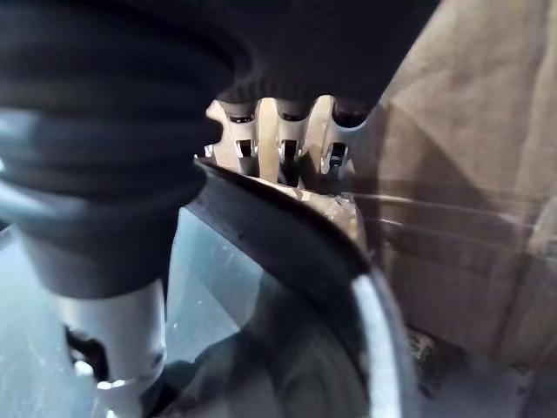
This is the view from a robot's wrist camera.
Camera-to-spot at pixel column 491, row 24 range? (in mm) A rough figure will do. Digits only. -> 101
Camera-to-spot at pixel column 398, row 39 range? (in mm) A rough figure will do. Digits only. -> 63
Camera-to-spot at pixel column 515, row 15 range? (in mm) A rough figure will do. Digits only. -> 95
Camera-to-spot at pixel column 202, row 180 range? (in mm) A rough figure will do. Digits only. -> 64
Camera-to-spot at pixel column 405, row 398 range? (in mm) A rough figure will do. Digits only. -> 68
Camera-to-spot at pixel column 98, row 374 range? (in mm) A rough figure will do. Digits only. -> 69
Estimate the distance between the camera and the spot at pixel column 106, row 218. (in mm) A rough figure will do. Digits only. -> 51
